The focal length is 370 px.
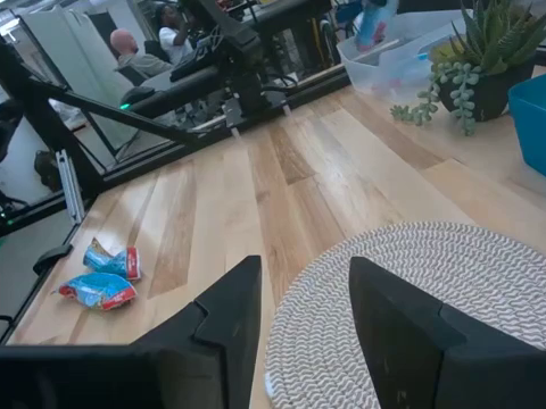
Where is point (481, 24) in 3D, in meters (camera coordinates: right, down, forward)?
(0.206, -0.178, 0.364)

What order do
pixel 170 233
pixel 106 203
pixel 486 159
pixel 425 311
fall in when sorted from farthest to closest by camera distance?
1. pixel 106 203
2. pixel 170 233
3. pixel 486 159
4. pixel 425 311

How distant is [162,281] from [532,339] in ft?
1.066

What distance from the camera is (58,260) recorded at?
54.8cm

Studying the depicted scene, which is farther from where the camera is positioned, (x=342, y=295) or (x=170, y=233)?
(x=170, y=233)

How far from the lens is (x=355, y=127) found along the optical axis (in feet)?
1.746

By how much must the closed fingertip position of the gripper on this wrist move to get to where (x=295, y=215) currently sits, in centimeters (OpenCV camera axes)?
(1.4, -0.8, 29.4)

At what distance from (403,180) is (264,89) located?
0.416m

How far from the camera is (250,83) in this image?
2.260ft

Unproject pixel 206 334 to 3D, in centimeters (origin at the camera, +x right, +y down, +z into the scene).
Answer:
(-1.1, 2.2, 6.1)

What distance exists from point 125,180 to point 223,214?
36.3cm

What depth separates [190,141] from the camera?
2.380ft

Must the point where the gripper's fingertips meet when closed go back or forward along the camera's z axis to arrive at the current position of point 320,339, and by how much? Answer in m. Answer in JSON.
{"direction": "forward", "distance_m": 0.137}

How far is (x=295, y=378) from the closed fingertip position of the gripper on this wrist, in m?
0.150

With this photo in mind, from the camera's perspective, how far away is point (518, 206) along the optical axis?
11.36 inches

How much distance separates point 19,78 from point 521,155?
2.431 feet

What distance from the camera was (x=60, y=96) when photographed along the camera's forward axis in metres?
0.647

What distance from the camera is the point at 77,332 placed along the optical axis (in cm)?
37.5

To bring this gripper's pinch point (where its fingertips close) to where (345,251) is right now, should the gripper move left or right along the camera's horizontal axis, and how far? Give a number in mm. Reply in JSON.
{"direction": "right", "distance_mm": 50}

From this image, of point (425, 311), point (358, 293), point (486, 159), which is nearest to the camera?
point (425, 311)

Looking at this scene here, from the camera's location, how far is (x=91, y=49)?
2976 millimetres

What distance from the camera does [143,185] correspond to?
0.682 m

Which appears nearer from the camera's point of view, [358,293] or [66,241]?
[358,293]

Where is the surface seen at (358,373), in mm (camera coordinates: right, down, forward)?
(51, 100, 216)

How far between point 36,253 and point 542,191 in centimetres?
69.4

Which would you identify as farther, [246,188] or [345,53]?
[345,53]

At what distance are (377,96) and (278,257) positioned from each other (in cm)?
37.8
